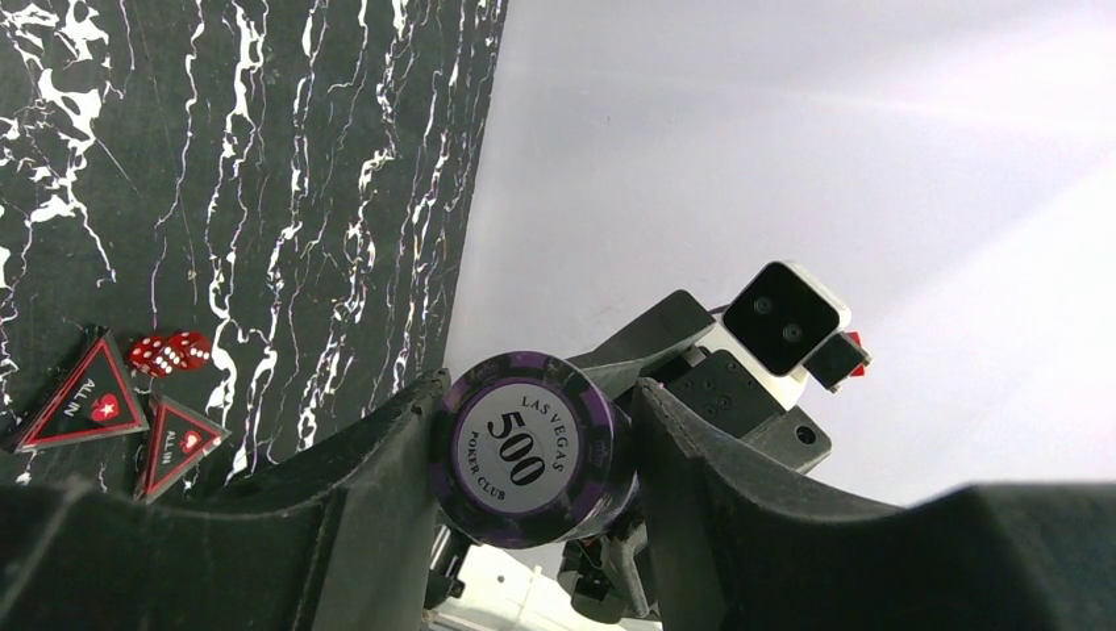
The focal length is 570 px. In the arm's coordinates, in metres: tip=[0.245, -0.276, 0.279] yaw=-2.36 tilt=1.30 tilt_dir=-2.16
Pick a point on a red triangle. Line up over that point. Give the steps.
Red triangle: at (91, 410)
Spot straight below the gripper: left of the picture
Error right in the picture ≈ 0.027 m
Error up in the picture ≈ -0.116 m
Picture right, in the arm's axes = (cos(yaw), sin(yaw)) = (cos(-2.36), sin(-2.36)) = (-0.710, -0.704)
Picture up, in the arm's axes = (-sin(yaw), cos(yaw)) = (0.704, -0.710)
Move = error right × picture right + error up × picture up = 0.027 × (-0.710, -0.704) + (-0.116) × (0.704, -0.710) = (-0.101, 0.063) m
Target = tip + move = (0.245, -0.276) + (-0.101, 0.063) = (0.144, -0.213) m
Distance to move = √((-0.101)² + 0.063²) = 0.119 m
Lined up to begin with (within 0.02 m)? 0.119 ≥ 0.02, so no
